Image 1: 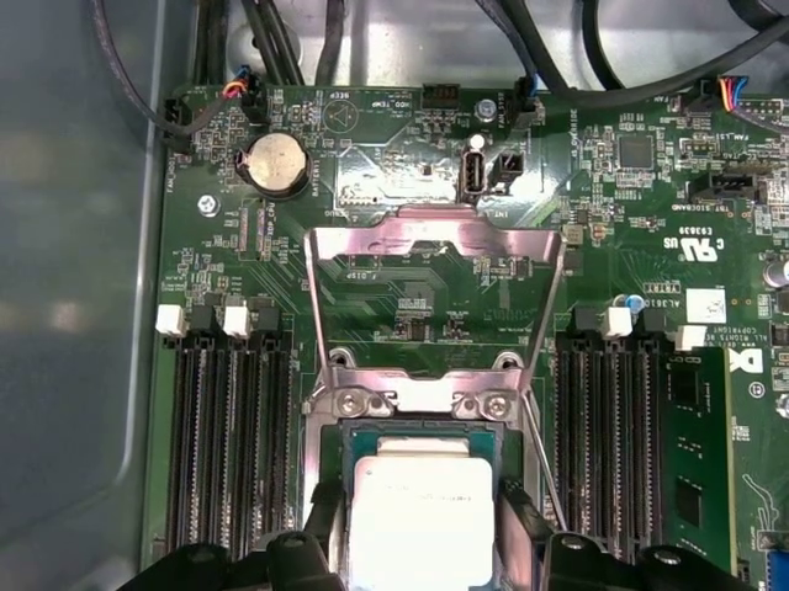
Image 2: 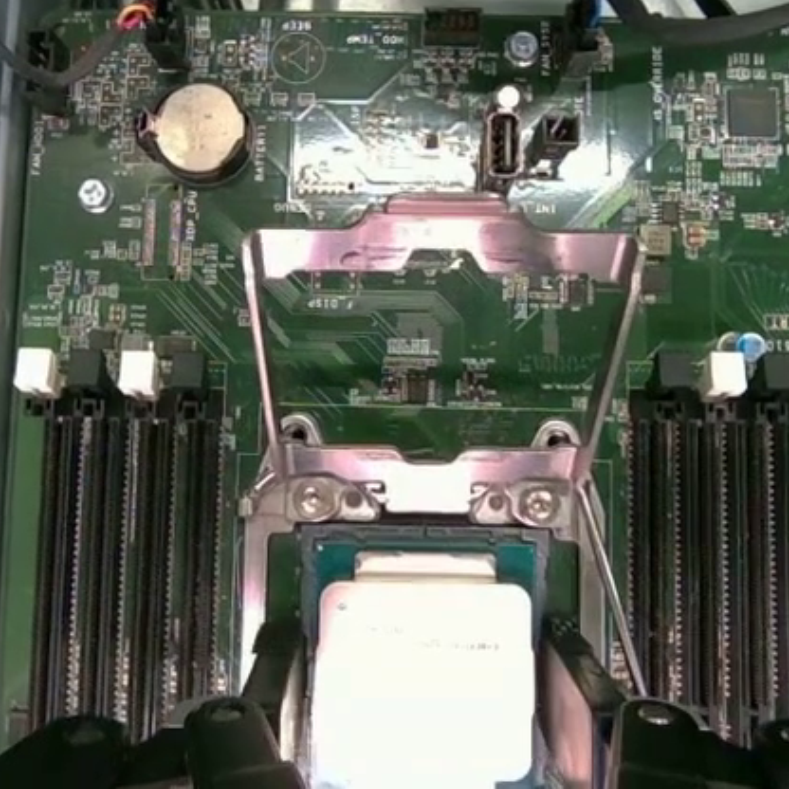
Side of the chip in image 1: right.
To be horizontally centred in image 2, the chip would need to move left.
